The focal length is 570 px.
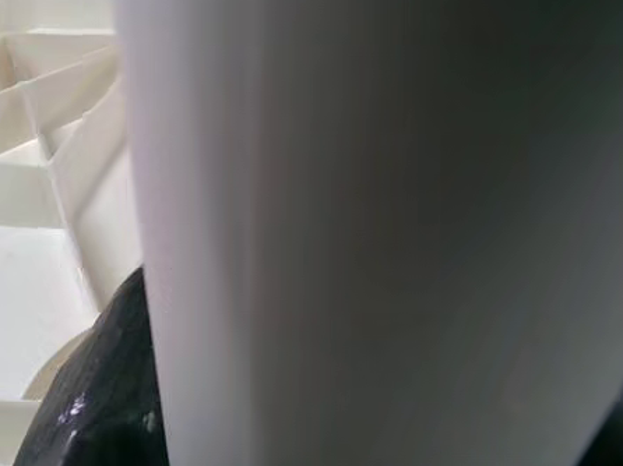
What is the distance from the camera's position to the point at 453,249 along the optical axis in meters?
0.050

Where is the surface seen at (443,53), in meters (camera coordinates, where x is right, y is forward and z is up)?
(0.010, 0.042, 0.013)

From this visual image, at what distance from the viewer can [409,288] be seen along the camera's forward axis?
52 millimetres

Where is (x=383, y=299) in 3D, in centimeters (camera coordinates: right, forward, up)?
(0.6, 5.3, -0.6)

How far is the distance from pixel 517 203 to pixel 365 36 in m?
0.019

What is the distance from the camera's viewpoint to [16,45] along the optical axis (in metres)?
0.368

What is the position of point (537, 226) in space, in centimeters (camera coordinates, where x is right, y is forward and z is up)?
(1.9, 5.0, 0.1)

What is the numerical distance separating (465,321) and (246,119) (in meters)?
0.028

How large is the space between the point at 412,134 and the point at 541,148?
0.034 ft

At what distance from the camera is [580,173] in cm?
4.8

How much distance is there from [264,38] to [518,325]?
0.035 meters

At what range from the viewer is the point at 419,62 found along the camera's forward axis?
4.2 cm

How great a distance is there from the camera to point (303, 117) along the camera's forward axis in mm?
45

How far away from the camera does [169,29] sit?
0.044 m

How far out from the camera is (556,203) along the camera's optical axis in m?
0.049

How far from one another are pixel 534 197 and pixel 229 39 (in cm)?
2.8

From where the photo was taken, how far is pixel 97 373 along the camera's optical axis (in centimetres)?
6.2
